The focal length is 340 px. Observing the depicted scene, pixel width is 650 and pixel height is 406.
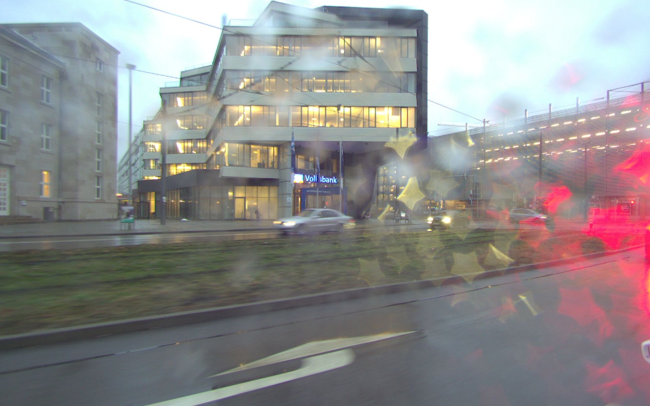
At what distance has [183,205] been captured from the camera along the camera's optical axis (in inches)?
1614

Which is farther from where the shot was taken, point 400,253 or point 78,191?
point 78,191

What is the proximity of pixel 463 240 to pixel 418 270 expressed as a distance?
7918 millimetres

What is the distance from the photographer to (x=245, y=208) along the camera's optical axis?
131ft

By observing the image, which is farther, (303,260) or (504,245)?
(504,245)

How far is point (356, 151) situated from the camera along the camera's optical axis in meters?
45.5

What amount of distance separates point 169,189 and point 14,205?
937 inches

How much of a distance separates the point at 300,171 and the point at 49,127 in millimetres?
23362

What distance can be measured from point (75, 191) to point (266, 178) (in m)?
17.9

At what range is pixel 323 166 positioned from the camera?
4484cm

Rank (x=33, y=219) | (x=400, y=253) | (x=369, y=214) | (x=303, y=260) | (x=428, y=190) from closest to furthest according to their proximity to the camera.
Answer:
(x=303, y=260) → (x=400, y=253) → (x=33, y=219) → (x=428, y=190) → (x=369, y=214)

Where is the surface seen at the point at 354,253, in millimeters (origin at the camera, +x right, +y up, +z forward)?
(844, -1417, 10022)

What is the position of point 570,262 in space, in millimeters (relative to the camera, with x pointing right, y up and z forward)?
(6863, -1613, 9639)

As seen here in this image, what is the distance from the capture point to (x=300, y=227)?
61.1 feet

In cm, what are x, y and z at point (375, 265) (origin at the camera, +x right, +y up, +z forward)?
(115, -138, 791)

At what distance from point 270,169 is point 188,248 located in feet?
93.2

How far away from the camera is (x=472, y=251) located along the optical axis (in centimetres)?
1033

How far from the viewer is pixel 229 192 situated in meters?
39.9

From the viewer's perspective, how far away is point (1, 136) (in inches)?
921

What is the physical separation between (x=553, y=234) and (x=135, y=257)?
63.6ft

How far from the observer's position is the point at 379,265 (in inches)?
306

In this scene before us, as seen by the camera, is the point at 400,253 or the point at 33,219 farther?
the point at 33,219

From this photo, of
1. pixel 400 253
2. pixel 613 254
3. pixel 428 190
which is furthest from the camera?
pixel 428 190
